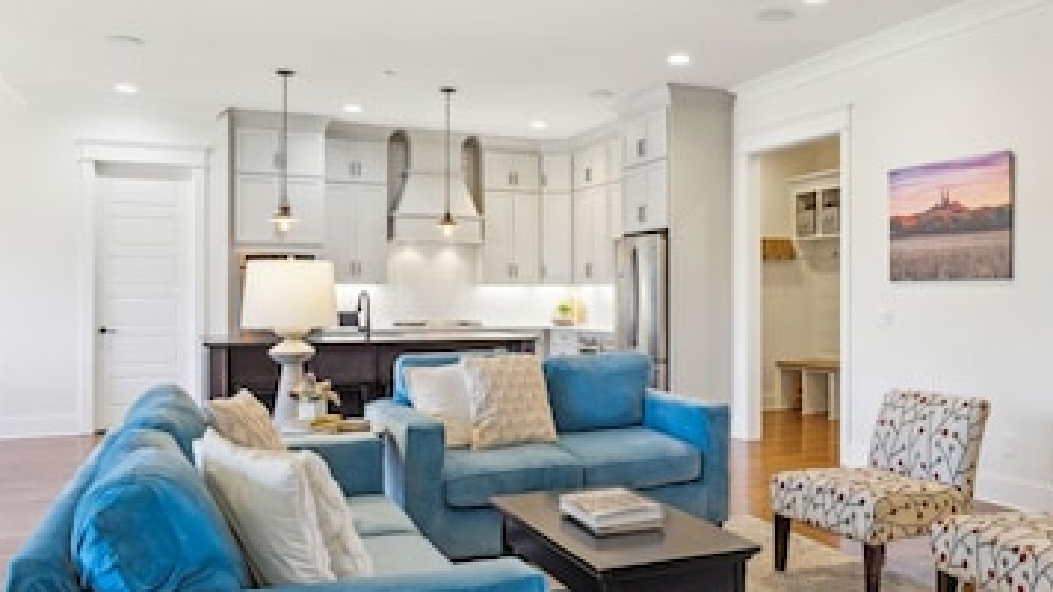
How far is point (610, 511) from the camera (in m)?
2.916
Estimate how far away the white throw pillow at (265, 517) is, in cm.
196.4
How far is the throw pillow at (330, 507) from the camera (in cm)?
215.6
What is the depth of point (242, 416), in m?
3.061
